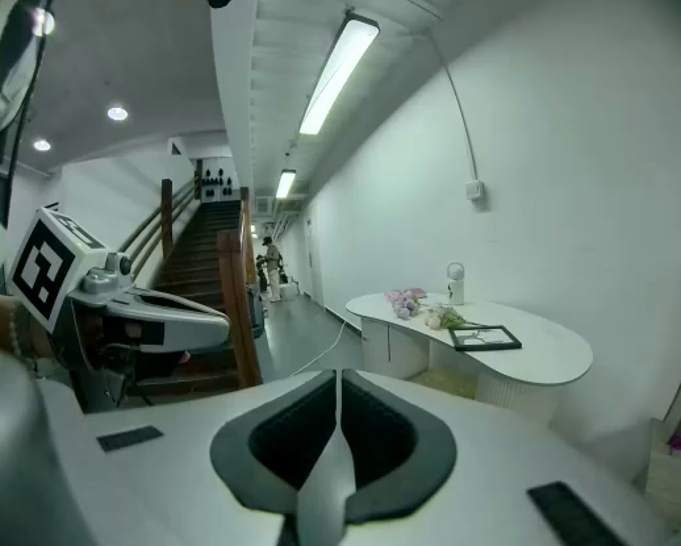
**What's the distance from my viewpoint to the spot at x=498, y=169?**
73.4 cm or so.

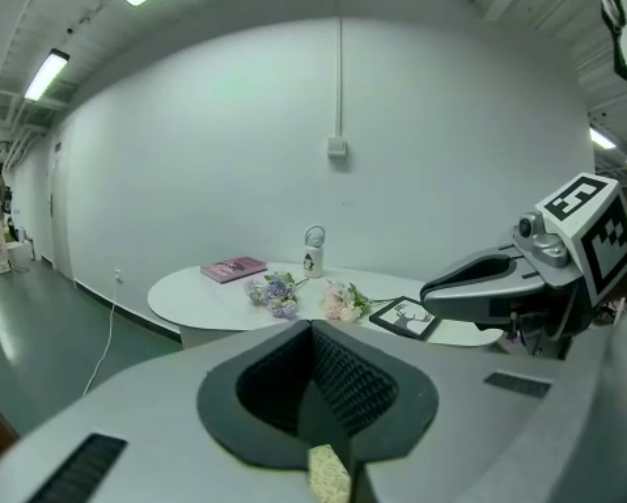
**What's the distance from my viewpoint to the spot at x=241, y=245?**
102.6 cm or so.

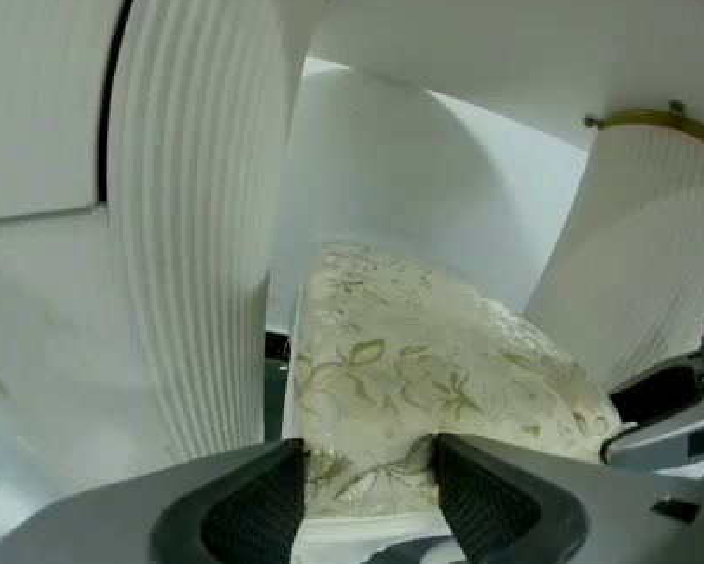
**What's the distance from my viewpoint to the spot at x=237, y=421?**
29.7 cm or so.

